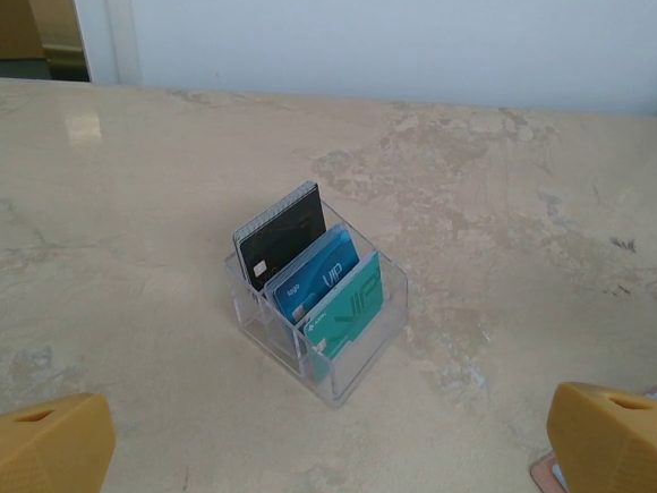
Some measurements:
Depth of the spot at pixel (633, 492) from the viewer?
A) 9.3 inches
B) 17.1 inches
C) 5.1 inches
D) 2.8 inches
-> D) 2.8 inches
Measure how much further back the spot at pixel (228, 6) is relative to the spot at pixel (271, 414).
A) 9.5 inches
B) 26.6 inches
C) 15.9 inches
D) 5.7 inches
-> A) 9.5 inches
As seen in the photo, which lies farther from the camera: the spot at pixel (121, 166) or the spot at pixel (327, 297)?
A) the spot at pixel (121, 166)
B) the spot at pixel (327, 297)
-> A) the spot at pixel (121, 166)
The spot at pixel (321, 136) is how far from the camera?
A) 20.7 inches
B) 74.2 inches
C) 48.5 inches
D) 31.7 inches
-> A) 20.7 inches
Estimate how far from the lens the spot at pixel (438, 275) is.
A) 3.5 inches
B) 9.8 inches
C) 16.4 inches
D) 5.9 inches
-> C) 16.4 inches
